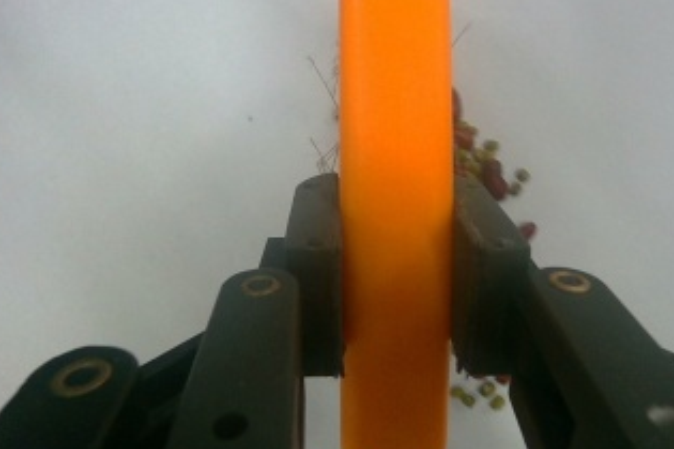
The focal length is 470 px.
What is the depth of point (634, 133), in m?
0.17
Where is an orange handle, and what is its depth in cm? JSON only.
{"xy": [394, 16], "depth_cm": 7.7}
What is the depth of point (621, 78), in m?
0.17
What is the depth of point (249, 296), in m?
0.07
